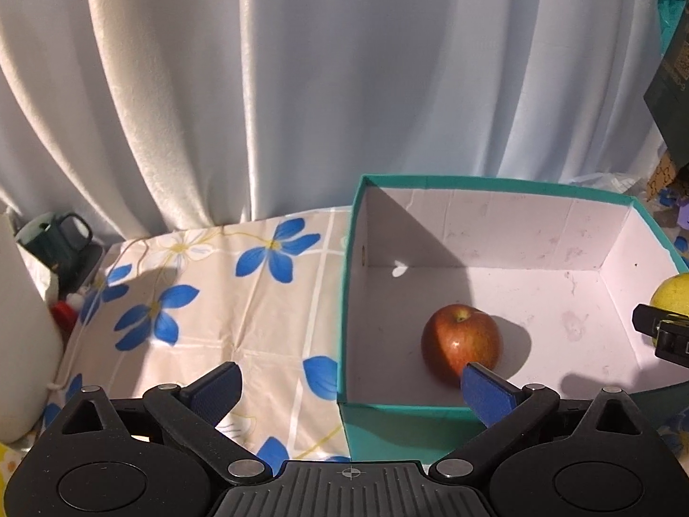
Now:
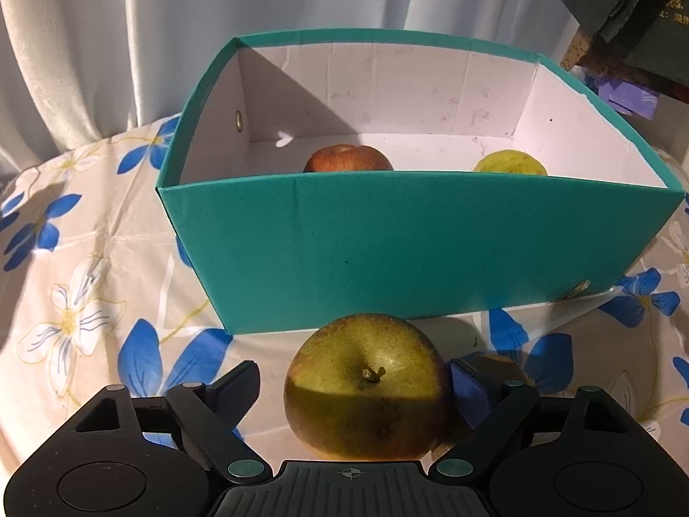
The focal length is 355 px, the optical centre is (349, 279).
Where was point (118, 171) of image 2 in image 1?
[237, 273]
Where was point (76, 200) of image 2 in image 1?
[194, 295]
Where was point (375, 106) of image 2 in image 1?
[485, 245]
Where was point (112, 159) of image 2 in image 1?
[228, 255]
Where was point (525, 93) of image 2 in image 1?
[615, 232]
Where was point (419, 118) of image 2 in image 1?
[521, 255]
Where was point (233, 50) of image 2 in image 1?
[364, 189]
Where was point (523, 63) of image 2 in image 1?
[618, 206]
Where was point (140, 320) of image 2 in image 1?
[270, 438]
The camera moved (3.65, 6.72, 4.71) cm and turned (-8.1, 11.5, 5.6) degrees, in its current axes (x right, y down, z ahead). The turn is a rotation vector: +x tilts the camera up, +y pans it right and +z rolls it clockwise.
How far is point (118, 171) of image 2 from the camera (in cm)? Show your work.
Same point in image 1: (237, 273)
Lens distortion: too large to triangulate
Depth by eye ≈ 29.0 cm
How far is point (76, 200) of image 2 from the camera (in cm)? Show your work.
Same point in image 1: (194, 295)
Lens distortion: too large to triangulate
Depth by eye ≈ 26.6 cm
